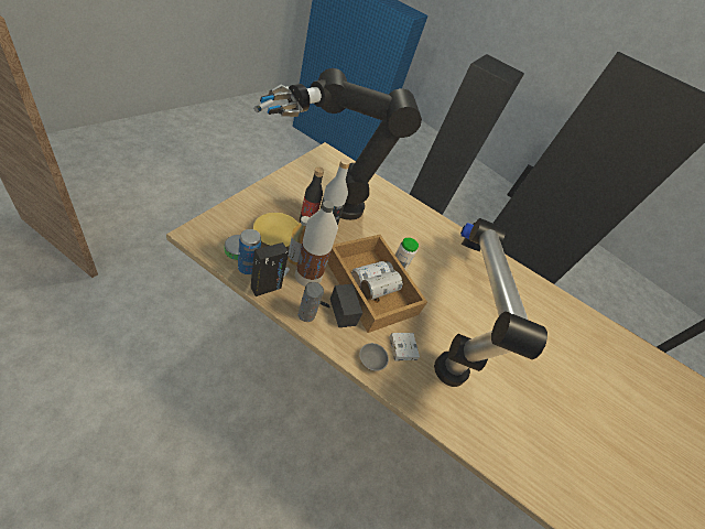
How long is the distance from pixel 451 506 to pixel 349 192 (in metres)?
1.42

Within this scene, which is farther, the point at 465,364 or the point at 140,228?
the point at 140,228

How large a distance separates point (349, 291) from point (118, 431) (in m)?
1.17

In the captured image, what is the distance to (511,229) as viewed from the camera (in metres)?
2.31

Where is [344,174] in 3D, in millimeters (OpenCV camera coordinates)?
(-26, -280, 1210)

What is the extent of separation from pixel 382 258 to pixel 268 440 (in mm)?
965

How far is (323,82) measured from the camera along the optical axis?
1265mm

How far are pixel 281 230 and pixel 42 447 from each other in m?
1.23

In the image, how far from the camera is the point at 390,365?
112.1 cm

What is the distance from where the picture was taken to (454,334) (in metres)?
1.25

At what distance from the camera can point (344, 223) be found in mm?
1458

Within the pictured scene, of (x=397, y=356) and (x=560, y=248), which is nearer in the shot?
(x=397, y=356)

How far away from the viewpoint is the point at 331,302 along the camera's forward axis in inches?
47.54

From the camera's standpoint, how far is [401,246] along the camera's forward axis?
4.252 ft

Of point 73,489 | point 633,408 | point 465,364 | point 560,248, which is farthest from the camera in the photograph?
point 560,248

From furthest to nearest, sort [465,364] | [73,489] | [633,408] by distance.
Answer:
[73,489]
[633,408]
[465,364]

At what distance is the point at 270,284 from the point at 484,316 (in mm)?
732

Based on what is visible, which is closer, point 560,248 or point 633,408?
point 633,408

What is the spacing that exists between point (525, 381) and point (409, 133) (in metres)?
0.86

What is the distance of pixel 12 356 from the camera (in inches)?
64.13

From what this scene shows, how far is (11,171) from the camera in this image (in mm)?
1708

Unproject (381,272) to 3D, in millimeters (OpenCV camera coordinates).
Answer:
(94, 27, 1254)

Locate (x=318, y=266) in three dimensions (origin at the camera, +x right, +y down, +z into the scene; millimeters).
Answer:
(-100, 5, 1151)
